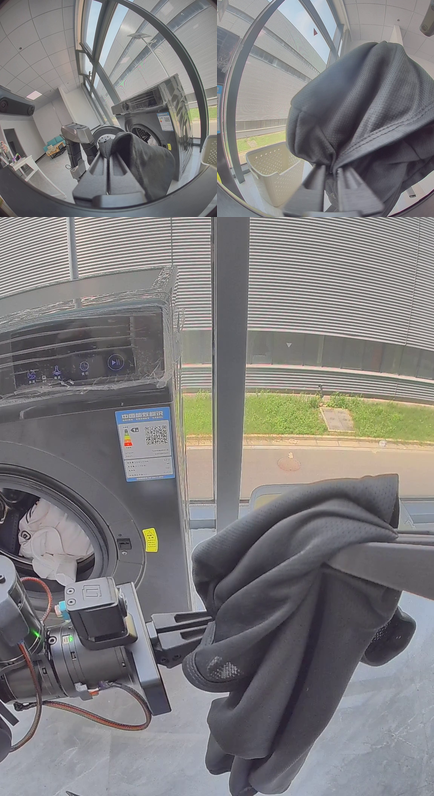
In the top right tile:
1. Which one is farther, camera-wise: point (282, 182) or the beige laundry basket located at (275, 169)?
The beige laundry basket located at (275, 169)
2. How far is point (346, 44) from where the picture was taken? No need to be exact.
~1.60 metres
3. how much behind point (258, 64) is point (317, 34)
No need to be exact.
~0.47 metres
